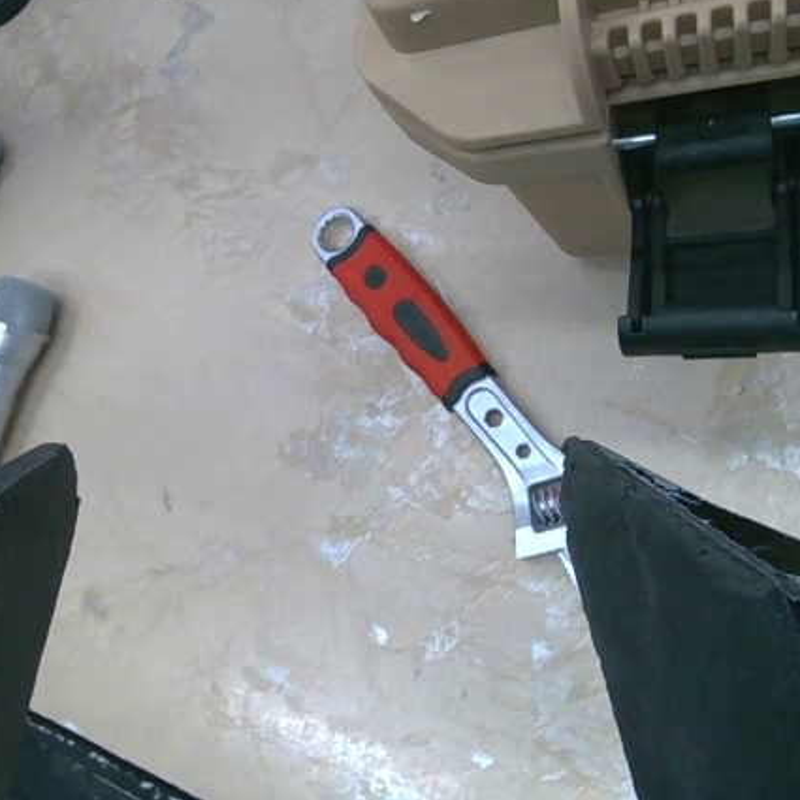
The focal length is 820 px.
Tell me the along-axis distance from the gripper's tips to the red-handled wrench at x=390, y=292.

22.8 cm.

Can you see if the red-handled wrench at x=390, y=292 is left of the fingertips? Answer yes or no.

No.

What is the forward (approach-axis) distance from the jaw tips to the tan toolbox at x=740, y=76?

10.4 cm from the fingertips.

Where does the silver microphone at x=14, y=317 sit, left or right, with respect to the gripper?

Left.

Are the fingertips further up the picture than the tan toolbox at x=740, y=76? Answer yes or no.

No.

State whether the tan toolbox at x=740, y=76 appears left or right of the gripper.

right

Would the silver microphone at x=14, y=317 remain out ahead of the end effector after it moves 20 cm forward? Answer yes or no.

Yes.

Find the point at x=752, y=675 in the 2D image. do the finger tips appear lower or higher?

The finger tips are higher in the 2D image.

